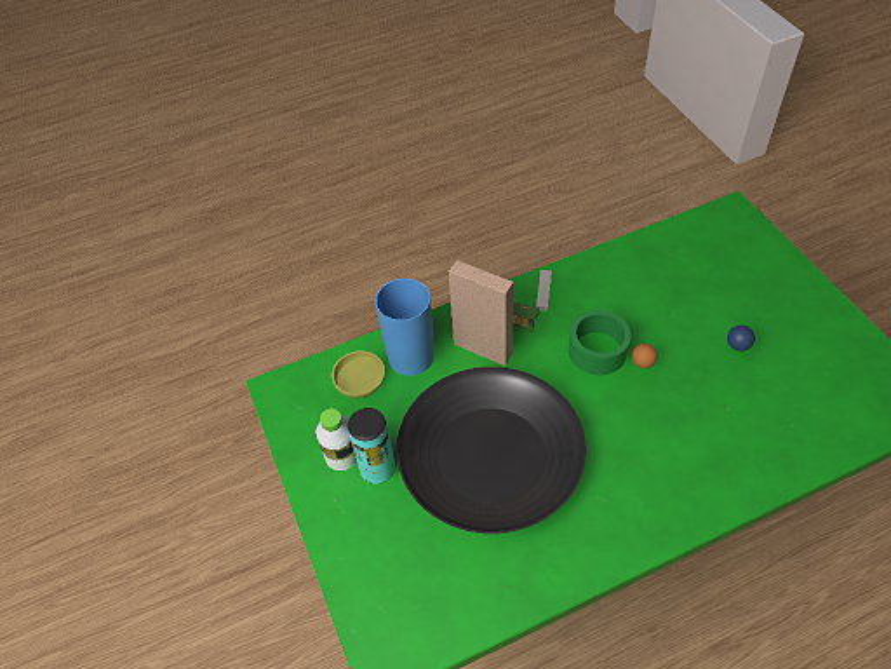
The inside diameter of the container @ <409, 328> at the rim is 8.0 cm.
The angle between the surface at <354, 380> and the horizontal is 1 degree.
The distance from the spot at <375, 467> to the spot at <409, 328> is 21.2 cm.
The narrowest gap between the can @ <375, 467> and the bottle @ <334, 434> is 0.8 cm.
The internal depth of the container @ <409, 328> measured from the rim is 14.3 cm.
